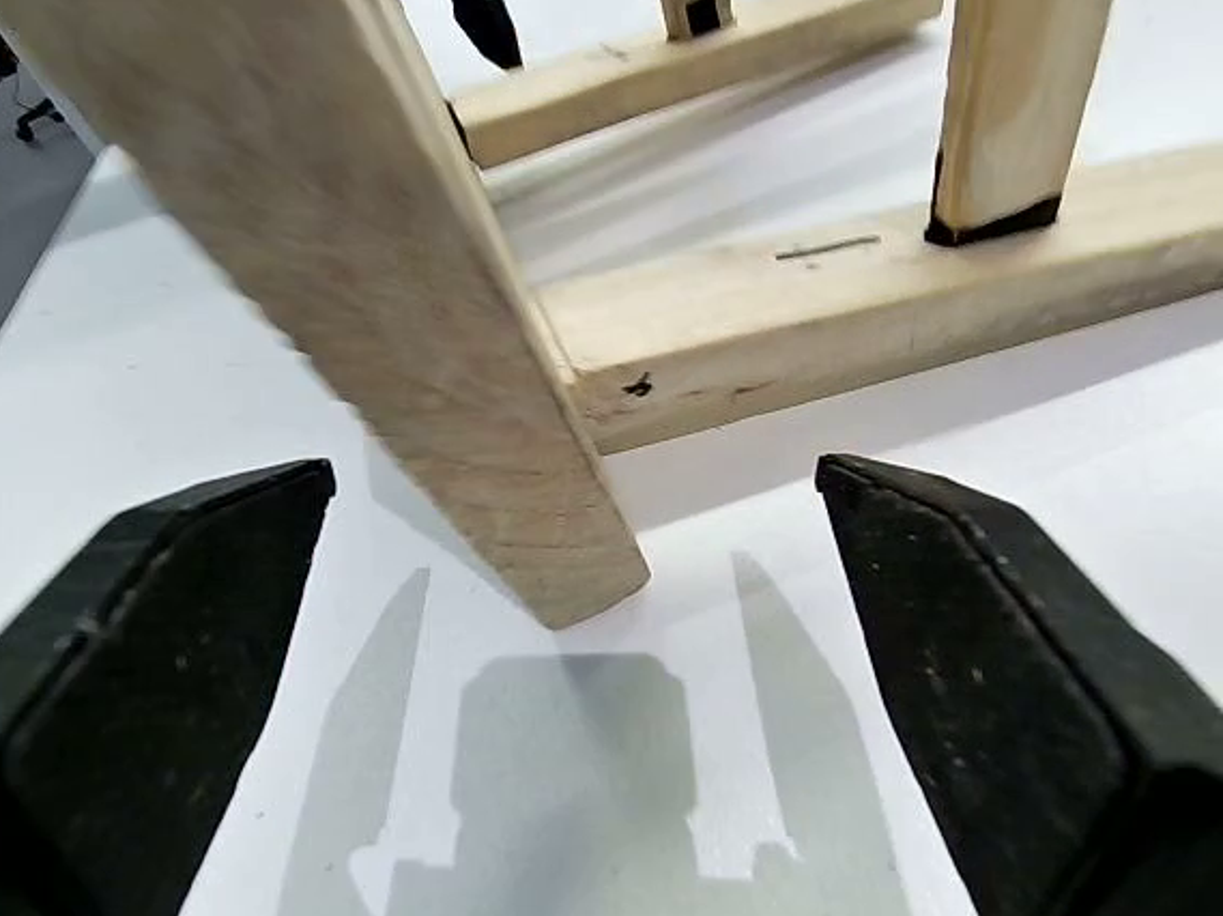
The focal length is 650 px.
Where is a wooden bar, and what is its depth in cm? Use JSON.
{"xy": [218, 39], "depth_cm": 5.6}
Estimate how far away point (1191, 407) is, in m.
0.139
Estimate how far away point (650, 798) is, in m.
0.117
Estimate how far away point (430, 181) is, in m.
0.068
